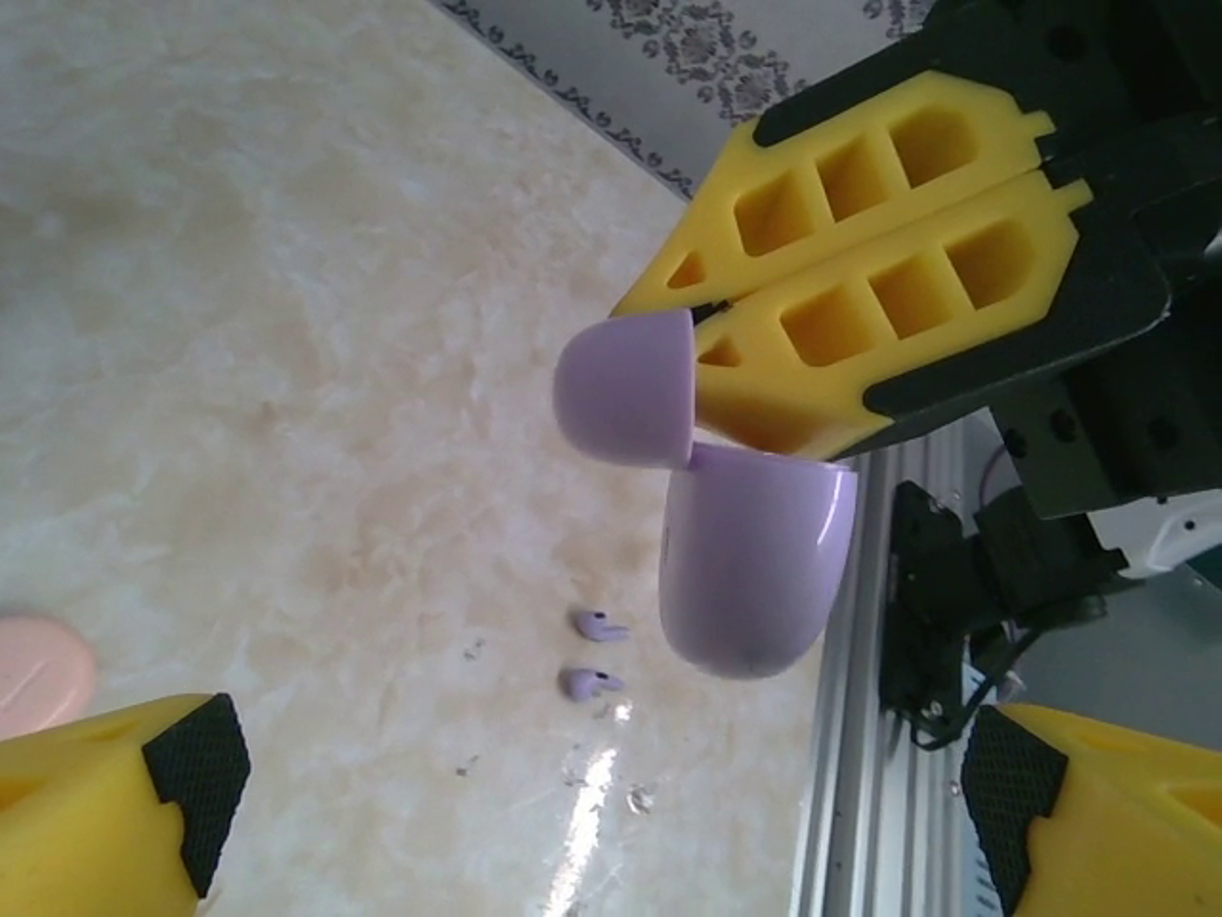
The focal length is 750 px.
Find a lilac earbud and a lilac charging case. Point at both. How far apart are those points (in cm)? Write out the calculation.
Lilac earbud: pixel (583, 682), depth ~ 38.0 cm
Lilac charging case: pixel (757, 530), depth ~ 8.8 cm
Difference across the image ~ 10.6 cm
Depth difference = 38.0 - 8.8 = 29.2 cm
Distance = sqrt(difference across the image**2 + depth difference**2) = sqrt(10.6**2 + 29.2**2) = 31.1 cm
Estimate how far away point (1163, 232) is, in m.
0.097
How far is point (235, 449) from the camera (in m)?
0.350
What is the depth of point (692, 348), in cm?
9.2
